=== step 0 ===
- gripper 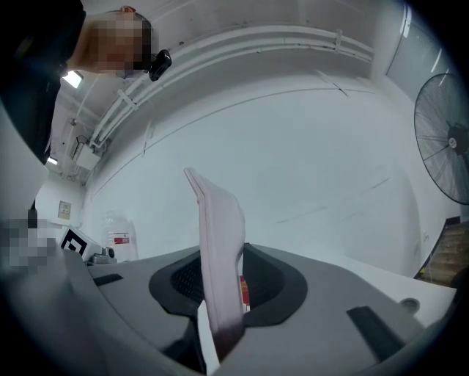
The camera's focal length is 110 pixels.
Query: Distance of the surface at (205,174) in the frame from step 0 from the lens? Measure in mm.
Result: Approx. 769 mm.
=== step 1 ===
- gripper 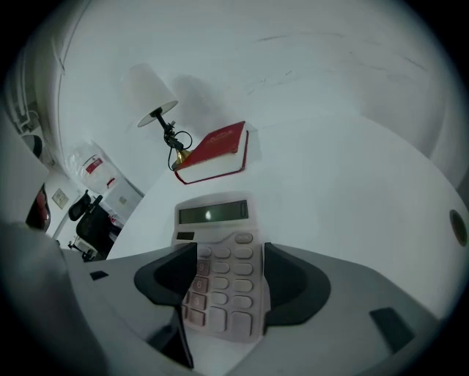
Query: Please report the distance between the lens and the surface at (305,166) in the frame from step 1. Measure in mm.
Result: Approx. 186 mm.
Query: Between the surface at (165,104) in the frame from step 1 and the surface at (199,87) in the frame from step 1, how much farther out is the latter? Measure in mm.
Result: Approx. 67 mm.
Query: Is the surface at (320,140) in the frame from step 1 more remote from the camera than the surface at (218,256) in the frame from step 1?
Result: Yes.
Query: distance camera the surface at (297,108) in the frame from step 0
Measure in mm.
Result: Approx. 732 mm.
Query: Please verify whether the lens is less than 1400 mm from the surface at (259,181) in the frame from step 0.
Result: Yes.
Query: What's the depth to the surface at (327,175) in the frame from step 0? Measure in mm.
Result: Approx. 545 mm.
